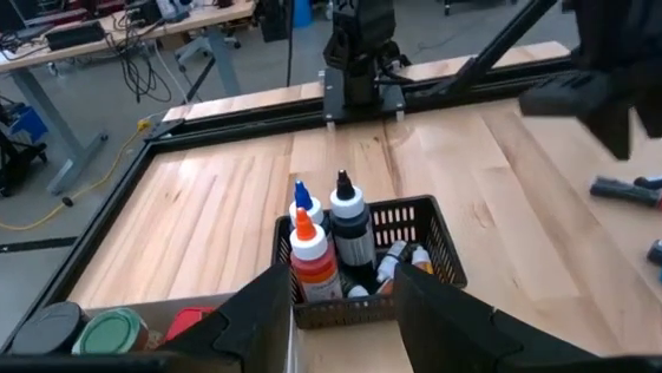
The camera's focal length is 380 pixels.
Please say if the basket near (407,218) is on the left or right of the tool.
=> Pretty sure it's right.
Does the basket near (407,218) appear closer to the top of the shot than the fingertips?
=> Yes.
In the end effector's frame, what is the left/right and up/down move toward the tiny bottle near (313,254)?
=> You'd move 0.8 cm to the left and 6.9 cm down.
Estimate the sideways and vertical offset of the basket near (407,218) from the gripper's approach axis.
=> To center the basket near (407,218) on the tool axis, the gripper moves 8.2 cm to the right and 7.2 cm down.
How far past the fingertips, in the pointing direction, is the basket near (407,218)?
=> 24.7 cm in the pointing direction.
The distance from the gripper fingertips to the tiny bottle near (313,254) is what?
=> 17.7 cm away.
